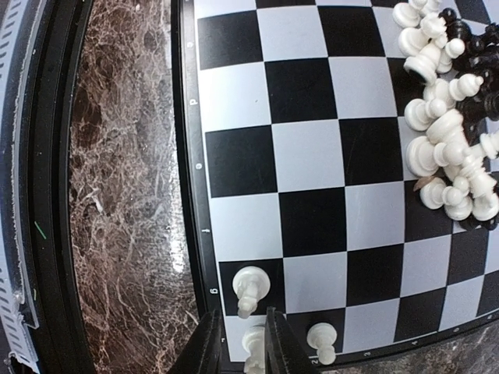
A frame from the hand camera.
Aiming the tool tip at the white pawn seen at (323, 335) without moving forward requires 1.6 inches to the right and 1.2 inches down.
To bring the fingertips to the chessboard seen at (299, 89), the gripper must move 1.0 inches to the right, 3.1 inches up and 2.5 inches forward.
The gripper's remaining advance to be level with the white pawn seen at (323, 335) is 0.4 inches.
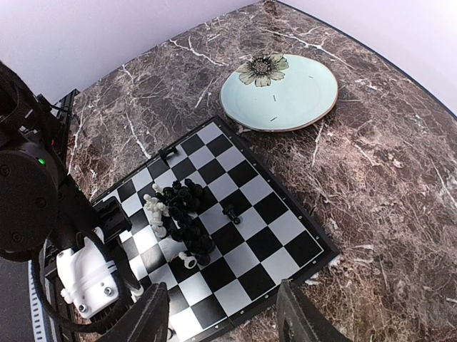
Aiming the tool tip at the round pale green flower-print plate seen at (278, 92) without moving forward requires 3.7 inches to the right and 1.5 inches up.
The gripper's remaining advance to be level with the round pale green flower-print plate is 13.9 inches.
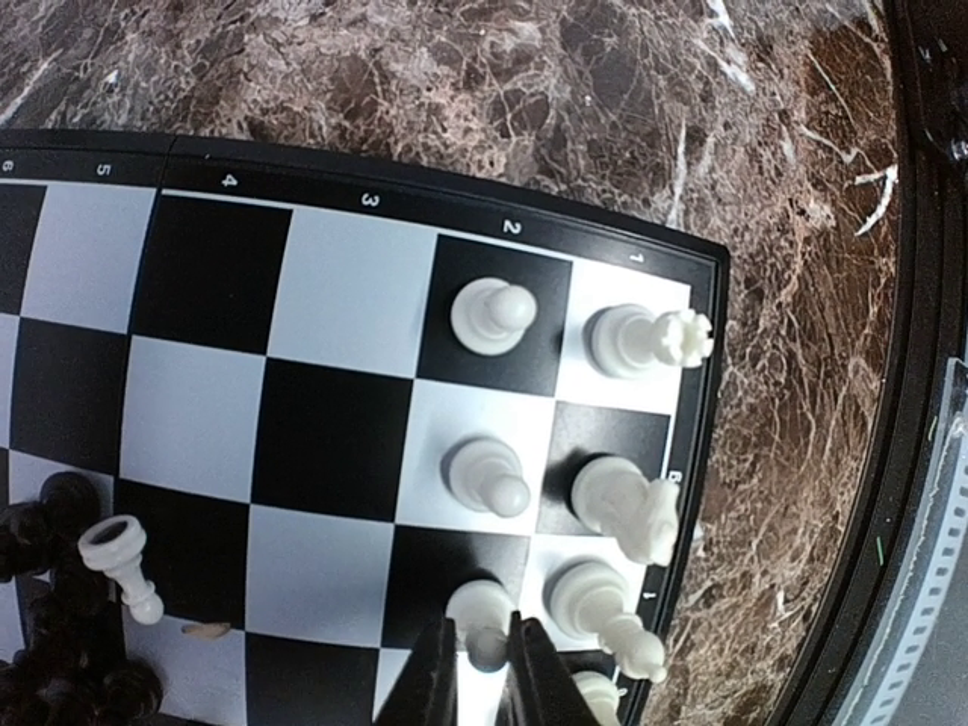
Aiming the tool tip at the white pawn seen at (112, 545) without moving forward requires 2.9 inches to the left and 0.8 inches up.
